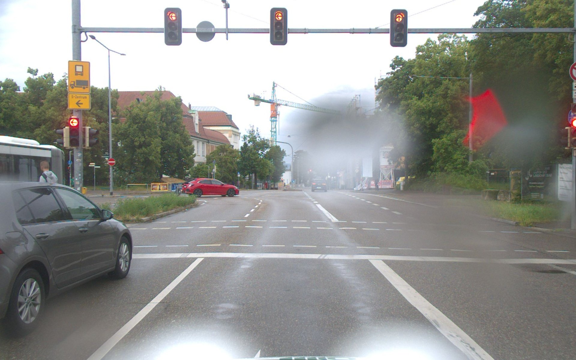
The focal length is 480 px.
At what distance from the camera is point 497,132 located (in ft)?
76.0

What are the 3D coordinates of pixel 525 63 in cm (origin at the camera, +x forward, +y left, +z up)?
(2115, -1015, 474)

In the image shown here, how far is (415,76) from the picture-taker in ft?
163

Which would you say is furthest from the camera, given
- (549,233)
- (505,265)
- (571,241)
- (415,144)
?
(415,144)

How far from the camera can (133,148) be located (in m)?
58.3

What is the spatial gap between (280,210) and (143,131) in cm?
4071

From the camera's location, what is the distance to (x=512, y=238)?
12.7 metres

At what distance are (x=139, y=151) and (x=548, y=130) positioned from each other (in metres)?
44.7

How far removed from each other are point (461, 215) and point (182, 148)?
51.5m

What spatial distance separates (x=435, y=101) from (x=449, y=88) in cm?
191

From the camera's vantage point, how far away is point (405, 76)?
5052cm

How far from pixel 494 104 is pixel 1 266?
885 inches

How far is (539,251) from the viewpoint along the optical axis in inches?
410

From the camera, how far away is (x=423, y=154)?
46.8 meters

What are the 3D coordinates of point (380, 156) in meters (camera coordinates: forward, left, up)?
(78.32, -14.18, 3.22)

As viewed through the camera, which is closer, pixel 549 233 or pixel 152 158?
pixel 549 233

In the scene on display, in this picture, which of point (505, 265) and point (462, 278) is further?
point (505, 265)

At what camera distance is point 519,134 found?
2689 centimetres

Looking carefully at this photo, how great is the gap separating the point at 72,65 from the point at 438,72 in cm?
3791

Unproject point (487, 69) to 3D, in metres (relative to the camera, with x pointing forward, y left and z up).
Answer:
(26.21, -10.56, 5.57)

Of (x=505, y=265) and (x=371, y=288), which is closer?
(x=371, y=288)

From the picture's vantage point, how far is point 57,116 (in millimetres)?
55466

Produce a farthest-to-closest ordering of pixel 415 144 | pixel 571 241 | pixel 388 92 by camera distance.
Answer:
pixel 388 92
pixel 415 144
pixel 571 241
